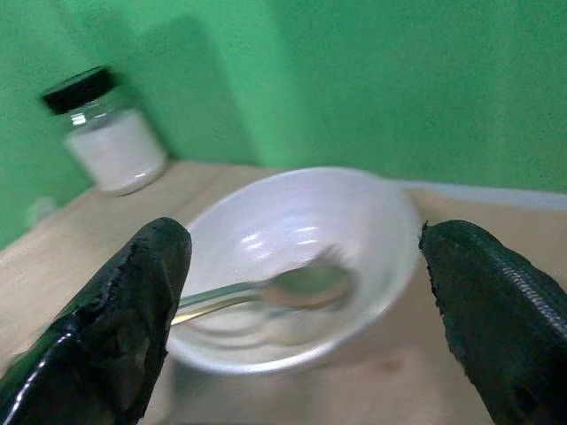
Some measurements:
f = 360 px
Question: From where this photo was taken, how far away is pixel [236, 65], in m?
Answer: 0.329 m

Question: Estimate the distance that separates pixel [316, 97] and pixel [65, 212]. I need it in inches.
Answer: 15.9 in

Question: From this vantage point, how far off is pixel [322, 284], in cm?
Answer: 22.8 cm

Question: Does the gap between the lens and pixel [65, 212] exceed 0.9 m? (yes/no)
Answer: No

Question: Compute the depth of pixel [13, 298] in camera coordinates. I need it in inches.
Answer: 14.6 in

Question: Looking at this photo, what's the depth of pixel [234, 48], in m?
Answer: 0.317 m

